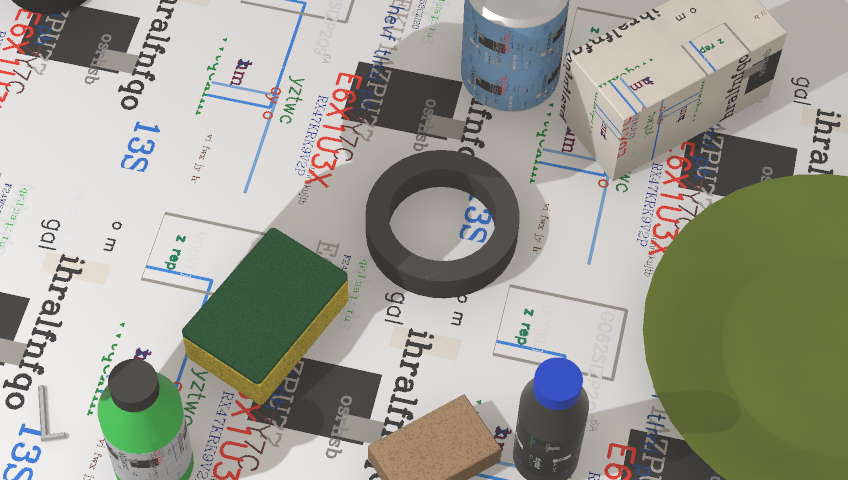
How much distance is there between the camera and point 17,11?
144.5 centimetres

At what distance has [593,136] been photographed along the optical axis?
136.5cm

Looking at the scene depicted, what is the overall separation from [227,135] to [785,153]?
40.9 centimetres

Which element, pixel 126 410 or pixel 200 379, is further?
pixel 200 379

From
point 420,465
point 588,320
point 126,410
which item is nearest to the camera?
point 126,410

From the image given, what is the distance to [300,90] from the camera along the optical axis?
4.629 feet

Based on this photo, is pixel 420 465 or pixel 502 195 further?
pixel 502 195

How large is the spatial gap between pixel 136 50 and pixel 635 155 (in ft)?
1.26

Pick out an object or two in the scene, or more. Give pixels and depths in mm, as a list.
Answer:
- bottle (551, 422): 1176 mm

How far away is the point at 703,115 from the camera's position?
4.509 ft

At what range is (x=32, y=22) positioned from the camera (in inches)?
56.68

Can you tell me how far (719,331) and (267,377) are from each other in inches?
12.32

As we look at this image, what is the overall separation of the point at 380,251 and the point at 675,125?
0.768ft

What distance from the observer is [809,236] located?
4.404ft

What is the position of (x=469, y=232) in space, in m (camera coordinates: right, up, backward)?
(0.032, 0.005, -1.350)

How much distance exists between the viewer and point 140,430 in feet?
3.81

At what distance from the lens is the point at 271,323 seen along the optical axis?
1.27m

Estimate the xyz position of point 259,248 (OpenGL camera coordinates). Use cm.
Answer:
(-11.3, -0.6, -129.6)
